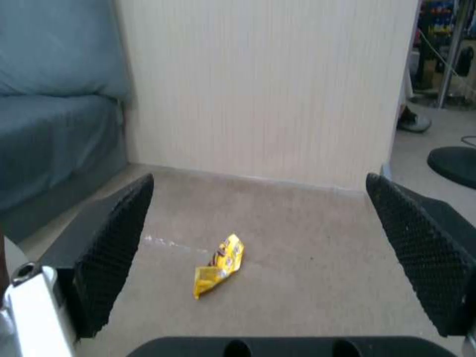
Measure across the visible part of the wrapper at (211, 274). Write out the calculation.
Actual size ≈ 18.9 cm
Endpoints: (193, 293), (243, 243)
Size in the image = sqrt((243 - 193)^2 + (293 - 243)^2) = 71 px
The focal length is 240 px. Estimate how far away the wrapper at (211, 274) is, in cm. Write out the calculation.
Depth = focal length * actual size / size in the image = 240 * 18.9 / 71 = 63.9 cm
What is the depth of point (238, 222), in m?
0.897
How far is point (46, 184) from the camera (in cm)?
82.5
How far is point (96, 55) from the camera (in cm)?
100.1
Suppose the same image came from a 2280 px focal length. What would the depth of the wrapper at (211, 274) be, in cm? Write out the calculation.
Depth = focal length * actual size / size in the image = 2280 * 18.9 / 71 = 606.9 cm
